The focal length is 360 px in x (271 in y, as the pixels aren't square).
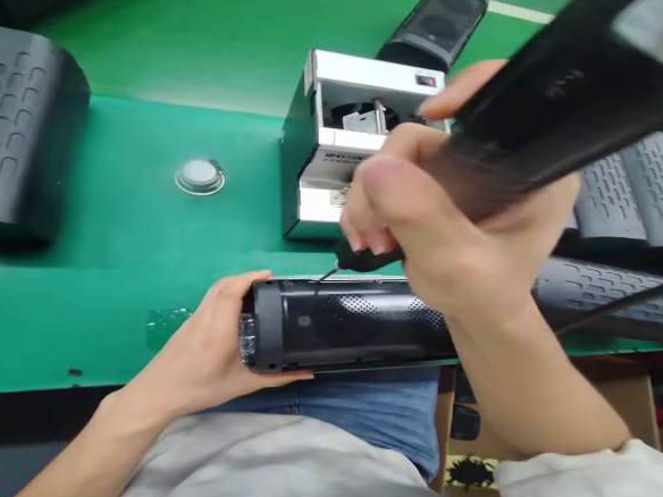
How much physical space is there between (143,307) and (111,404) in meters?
0.103

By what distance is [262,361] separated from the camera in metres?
0.251

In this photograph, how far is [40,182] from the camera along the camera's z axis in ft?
0.956

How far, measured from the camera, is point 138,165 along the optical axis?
14.34 inches

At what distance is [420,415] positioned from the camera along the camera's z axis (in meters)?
0.495

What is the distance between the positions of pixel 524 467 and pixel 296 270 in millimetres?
276

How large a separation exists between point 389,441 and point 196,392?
33.6cm

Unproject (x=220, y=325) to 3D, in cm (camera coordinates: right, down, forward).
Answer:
(-8.5, 7.7, 26.8)

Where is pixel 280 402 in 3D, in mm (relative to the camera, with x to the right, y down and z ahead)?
(-69, 271, 470)

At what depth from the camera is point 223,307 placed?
0.896 ft

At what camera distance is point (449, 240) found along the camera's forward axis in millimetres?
123

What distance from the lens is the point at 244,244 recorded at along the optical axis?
0.365 m

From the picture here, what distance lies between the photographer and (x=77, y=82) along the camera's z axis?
32.1 cm

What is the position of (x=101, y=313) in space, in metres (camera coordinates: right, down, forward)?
(-0.205, 0.076, 0.305)

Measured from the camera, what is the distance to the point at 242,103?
446mm
